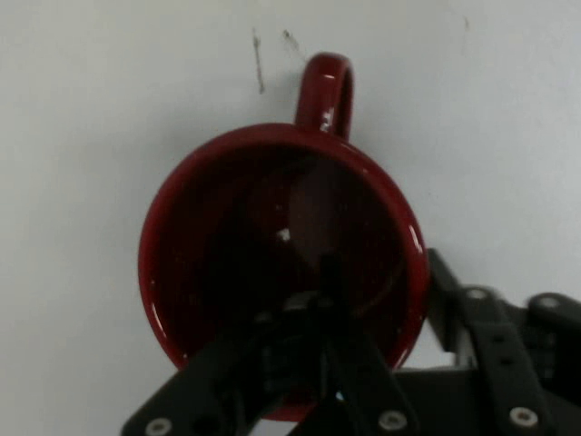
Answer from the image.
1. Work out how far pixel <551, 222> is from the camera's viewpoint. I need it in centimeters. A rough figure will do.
23 cm
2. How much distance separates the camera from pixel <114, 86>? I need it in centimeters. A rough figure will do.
26 cm
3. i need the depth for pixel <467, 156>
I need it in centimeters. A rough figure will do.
24 cm
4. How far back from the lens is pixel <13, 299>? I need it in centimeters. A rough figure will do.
28 cm
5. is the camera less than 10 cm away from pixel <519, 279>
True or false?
false
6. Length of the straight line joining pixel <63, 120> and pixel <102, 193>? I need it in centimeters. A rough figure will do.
4 cm
